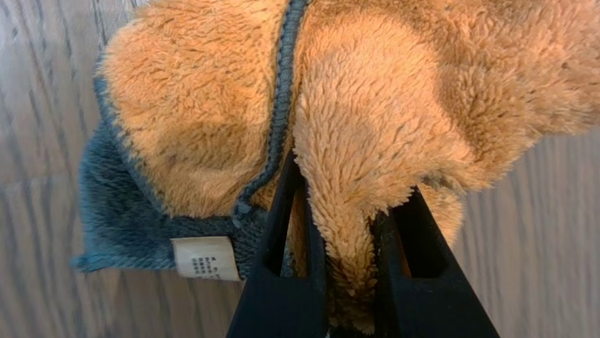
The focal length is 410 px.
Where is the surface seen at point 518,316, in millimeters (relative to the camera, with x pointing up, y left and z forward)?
(-74, -109, 197)

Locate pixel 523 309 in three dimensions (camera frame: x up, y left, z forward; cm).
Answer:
(-7.0, -11.1, 19.7)

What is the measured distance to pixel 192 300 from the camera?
6.20 inches

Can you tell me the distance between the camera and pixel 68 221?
144 millimetres

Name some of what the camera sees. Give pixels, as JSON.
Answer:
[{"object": "cloth", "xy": [345, 96]}]

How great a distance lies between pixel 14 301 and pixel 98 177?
57 millimetres

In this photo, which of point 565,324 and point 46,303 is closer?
point 46,303

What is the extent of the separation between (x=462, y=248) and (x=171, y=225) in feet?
0.42

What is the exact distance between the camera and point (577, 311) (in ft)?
0.68

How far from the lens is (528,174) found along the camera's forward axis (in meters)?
0.19

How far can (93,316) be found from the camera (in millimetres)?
149

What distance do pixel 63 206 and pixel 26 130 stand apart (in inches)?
1.13

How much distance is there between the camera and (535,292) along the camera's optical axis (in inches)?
7.78

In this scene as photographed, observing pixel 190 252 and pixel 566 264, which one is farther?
pixel 566 264

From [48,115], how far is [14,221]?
39 millimetres

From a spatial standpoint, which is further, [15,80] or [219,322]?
[219,322]

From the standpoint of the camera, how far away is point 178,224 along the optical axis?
0.14 meters

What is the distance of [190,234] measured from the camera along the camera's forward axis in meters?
0.14
